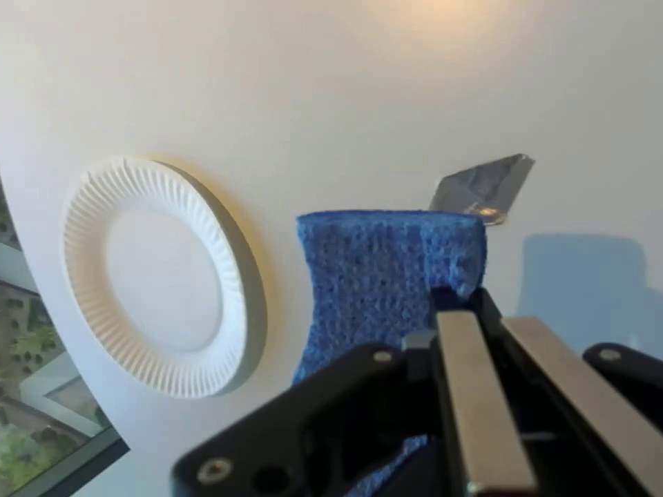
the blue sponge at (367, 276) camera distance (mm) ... 180
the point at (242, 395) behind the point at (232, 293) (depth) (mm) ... 65
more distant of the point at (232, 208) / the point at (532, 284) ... point at (232, 208)
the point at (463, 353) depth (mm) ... 116
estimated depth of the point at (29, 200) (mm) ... 552
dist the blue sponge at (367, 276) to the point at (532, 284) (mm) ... 181
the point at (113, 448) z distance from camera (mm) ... 1712
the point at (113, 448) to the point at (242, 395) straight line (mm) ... 1461
